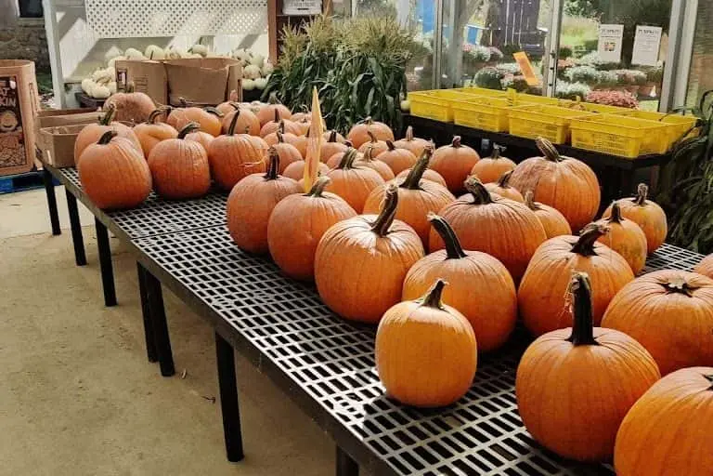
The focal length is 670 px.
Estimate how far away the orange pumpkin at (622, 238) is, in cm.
169.1
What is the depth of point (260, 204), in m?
2.125
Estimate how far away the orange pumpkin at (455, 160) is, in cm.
251.0
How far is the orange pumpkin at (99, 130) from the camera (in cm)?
304.1
